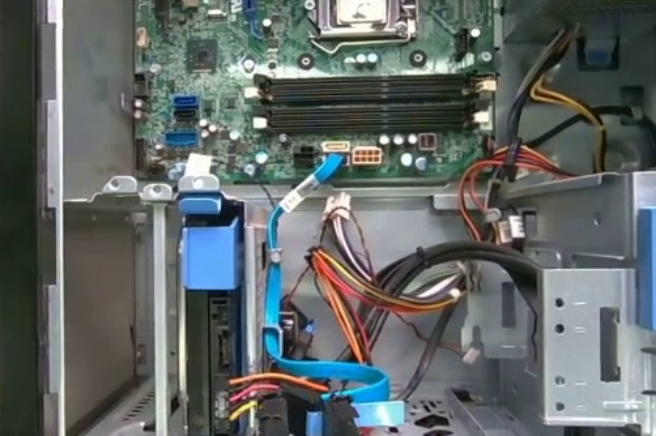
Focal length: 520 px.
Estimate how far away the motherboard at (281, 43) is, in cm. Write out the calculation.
Real span ~ 24.5 cm
Edges: (136, 43), (493, 43)
Apparent span = 493 - 136 = 357 px
Depth = focal length * real span / apparent span = 520 * 24.5 / 357 = 35.7 cm
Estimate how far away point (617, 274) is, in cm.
19.8
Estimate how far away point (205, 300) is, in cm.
22.2
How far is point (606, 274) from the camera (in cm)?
19.8
